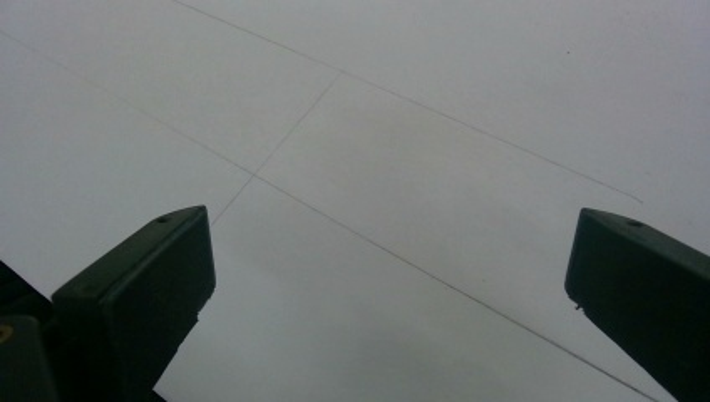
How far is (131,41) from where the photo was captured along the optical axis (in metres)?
0.26

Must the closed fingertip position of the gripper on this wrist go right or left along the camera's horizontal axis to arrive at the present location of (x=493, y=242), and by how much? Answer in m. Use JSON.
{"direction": "right", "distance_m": 0.062}

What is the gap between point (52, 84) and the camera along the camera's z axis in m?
0.25

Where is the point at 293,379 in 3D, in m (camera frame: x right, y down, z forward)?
(-0.027, 0.079, 0.161)

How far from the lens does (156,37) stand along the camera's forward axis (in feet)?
0.87

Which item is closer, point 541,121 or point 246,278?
point 246,278

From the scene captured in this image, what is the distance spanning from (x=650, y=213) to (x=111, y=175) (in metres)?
0.30

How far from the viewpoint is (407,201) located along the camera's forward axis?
0.20 metres

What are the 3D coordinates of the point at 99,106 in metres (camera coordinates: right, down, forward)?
(-0.166, -0.062, 0.236)

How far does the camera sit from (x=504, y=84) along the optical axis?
9.10 inches

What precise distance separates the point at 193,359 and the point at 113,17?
0.26 meters

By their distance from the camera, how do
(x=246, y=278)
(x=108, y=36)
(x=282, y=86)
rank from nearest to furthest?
(x=246, y=278), (x=282, y=86), (x=108, y=36)

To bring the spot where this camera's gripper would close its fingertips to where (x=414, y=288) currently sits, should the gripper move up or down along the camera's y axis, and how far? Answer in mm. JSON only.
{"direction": "down", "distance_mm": 36}

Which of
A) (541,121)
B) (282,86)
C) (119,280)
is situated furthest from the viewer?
(282,86)

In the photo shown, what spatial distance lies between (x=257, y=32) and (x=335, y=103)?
90 mm

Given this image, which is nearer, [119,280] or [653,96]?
[119,280]

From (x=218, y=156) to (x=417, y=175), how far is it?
11.7 cm

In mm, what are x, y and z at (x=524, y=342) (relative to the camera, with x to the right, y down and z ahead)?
(77, 64, 163)

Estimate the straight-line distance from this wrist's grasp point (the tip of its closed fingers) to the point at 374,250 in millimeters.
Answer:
75

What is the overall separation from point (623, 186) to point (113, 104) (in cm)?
31.1

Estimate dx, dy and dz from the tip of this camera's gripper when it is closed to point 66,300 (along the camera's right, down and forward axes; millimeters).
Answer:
(-54, 9, -56)

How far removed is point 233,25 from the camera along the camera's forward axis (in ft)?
0.87

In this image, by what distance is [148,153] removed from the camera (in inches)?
8.58

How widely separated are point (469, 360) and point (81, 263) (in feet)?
0.65

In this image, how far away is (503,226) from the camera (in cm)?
18.8

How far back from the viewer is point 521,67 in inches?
9.33

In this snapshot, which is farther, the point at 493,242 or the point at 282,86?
the point at 282,86
